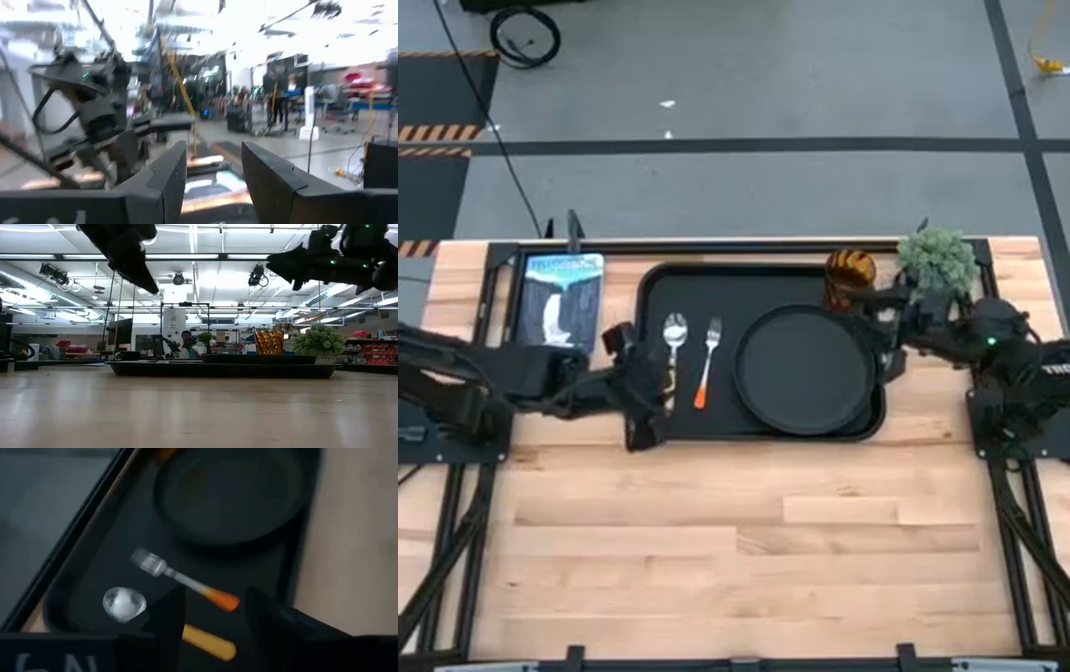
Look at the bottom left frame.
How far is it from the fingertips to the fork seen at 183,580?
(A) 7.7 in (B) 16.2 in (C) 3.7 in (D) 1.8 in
(A) 7.7 in

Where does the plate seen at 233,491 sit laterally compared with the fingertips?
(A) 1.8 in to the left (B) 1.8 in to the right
(B) 1.8 in to the right

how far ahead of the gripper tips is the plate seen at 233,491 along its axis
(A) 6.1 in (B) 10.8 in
(B) 10.8 in

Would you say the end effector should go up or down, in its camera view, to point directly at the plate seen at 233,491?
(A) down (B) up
(B) up

